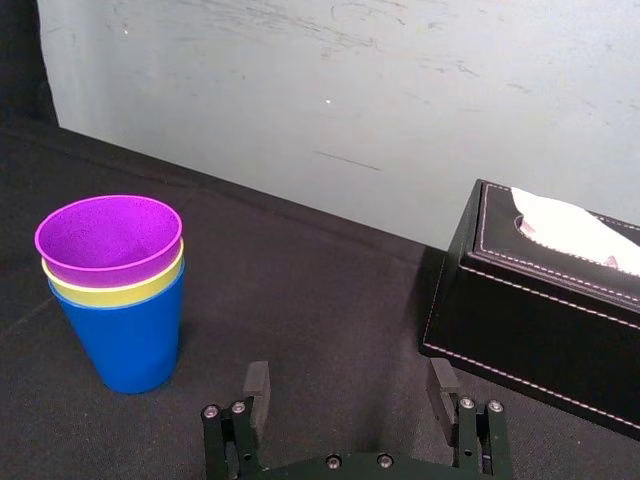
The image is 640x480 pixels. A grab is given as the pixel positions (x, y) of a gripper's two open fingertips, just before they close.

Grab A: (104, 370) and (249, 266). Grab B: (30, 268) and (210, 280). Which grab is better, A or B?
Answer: B

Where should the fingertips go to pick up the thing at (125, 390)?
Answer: [[23, 293], [203, 259]]

